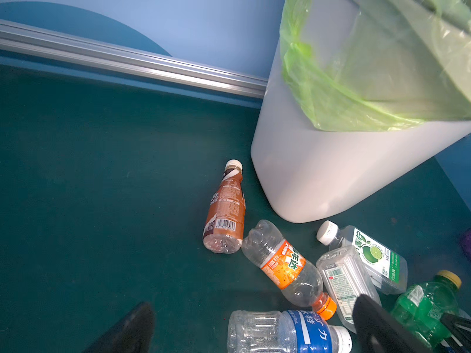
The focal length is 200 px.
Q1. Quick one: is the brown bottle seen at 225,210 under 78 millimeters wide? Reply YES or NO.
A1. YES

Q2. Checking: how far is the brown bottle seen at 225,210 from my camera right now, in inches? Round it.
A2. Looking through the camera, the brown bottle seen at 225,210 is about 11 inches away.

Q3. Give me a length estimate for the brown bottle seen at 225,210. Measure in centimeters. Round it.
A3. In the real world, the longest dimension of the brown bottle seen at 225,210 is about 15 centimeters.

